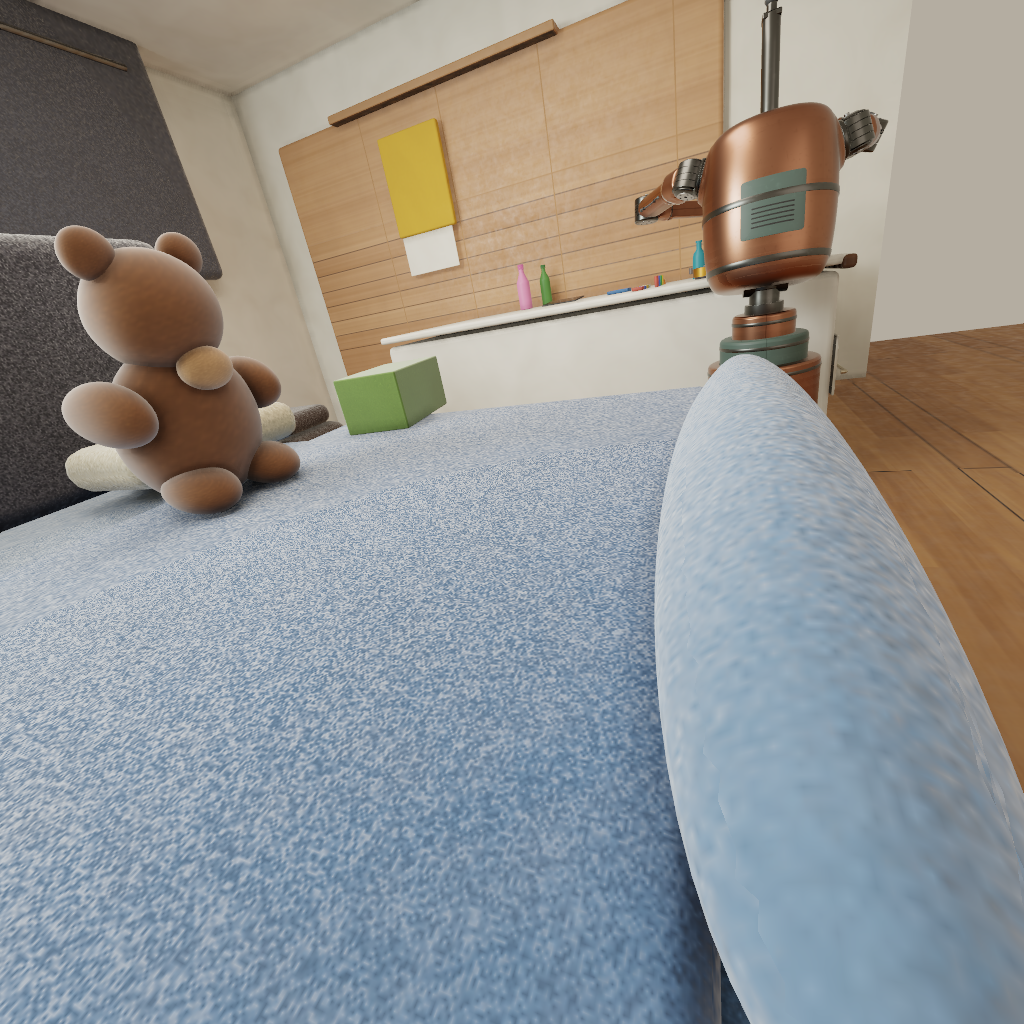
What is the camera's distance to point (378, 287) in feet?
12.692

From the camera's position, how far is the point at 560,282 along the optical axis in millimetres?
3366

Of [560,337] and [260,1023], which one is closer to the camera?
[260,1023]

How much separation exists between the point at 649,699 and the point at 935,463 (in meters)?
2.077

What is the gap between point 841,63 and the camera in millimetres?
2482

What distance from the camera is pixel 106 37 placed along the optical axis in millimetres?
2748

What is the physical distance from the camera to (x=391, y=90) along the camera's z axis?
123.66 inches

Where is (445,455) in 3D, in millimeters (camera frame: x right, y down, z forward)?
(-160, -136, 1125)

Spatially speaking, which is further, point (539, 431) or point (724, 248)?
point (724, 248)

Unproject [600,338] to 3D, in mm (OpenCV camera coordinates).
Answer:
(430, -842, 2272)

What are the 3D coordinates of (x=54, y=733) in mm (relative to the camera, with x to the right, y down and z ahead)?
(-444, 215, 454)

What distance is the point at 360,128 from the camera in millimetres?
3386

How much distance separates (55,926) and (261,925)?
14.0 cm

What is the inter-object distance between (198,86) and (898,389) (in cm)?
518.4

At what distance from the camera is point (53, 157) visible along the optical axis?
8.275ft

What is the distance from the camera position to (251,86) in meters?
3.593

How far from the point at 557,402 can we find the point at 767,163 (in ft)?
3.141

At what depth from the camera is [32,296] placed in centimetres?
147.8

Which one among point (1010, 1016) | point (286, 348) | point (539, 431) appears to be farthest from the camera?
point (286, 348)

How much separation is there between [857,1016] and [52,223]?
12.784 ft

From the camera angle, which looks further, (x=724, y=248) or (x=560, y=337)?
(x=560, y=337)

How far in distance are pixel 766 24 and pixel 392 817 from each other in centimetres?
221.5

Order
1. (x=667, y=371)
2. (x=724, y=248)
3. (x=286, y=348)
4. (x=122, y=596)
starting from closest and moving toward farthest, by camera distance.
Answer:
(x=122, y=596), (x=724, y=248), (x=667, y=371), (x=286, y=348)
